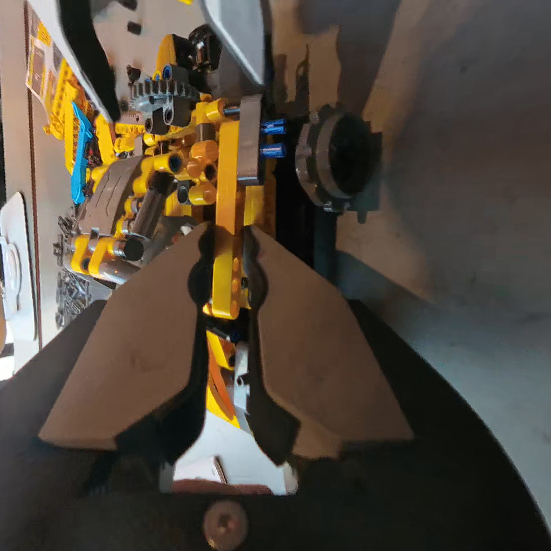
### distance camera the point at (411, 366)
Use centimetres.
~8.2 cm.

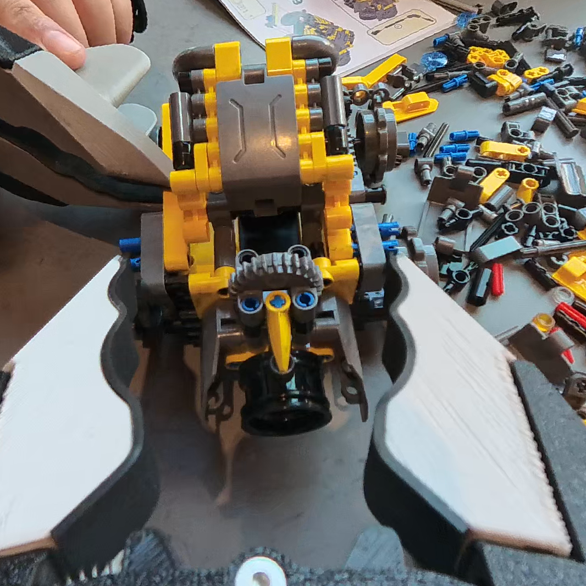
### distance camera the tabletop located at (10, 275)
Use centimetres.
~20.8 cm.

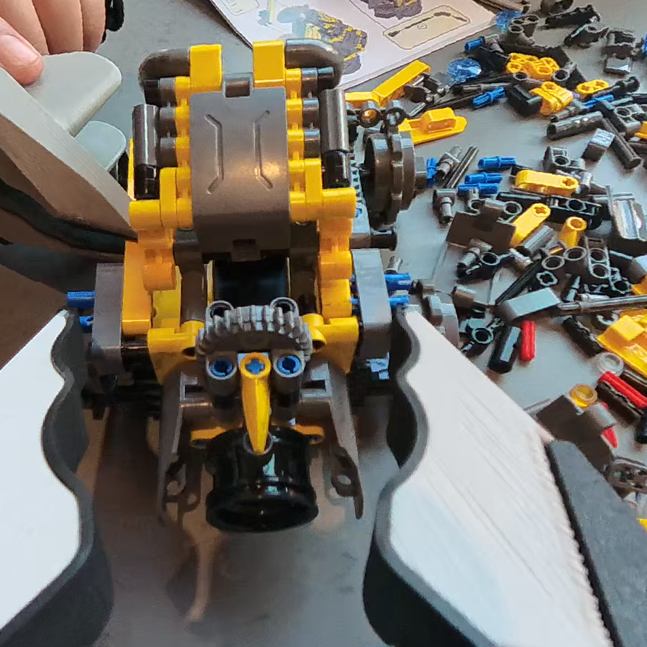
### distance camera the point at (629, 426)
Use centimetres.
~20.4 cm.

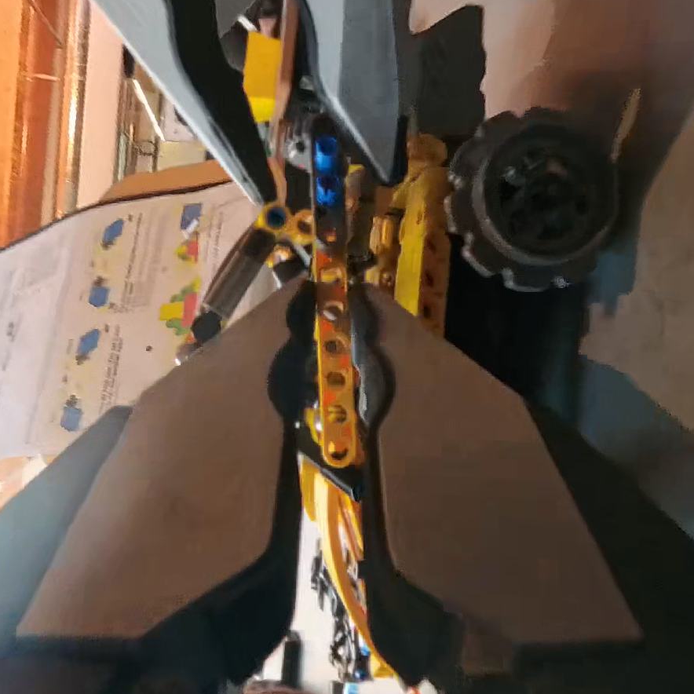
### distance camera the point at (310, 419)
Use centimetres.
~15.5 cm.

